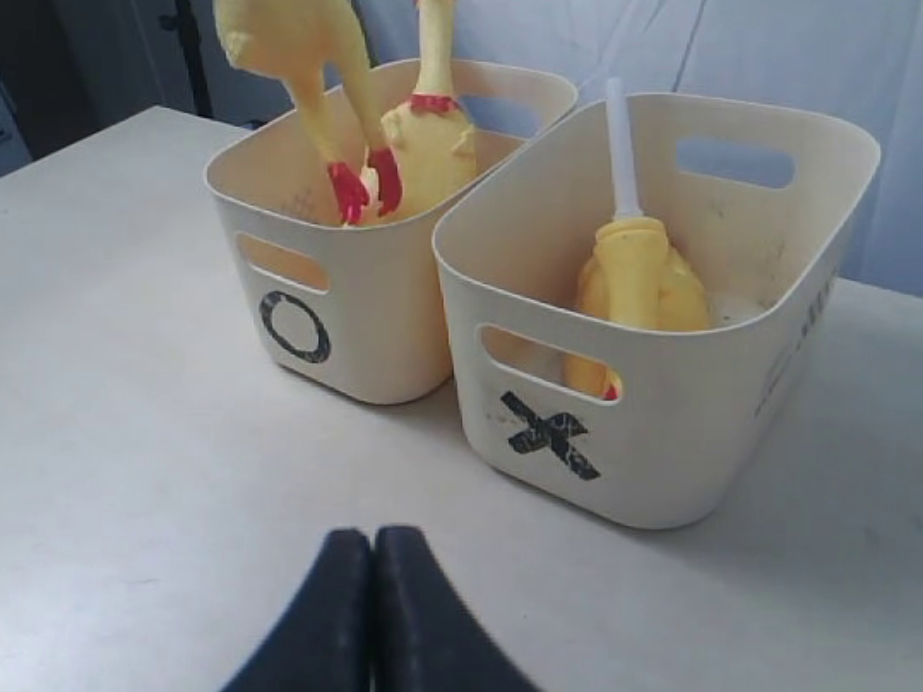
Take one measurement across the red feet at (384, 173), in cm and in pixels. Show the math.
True span ≈ 4.0 cm
Edge pixels: (380, 149), (392, 209)
Span in the image = √((392 - 380)² + (209 - 149)²) = 61 px
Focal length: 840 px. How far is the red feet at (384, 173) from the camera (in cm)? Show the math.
Distance = focal length · true span / span in the image = 840 · 4.0 / 61 = 55.1 cm
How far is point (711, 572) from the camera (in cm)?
42.5
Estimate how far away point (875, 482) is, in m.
0.457
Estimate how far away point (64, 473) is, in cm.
54.7
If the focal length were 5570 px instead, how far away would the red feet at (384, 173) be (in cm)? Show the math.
Distance = focal length · true span / span in the image = 5570 · 4.0 / 61 = 365.2 cm
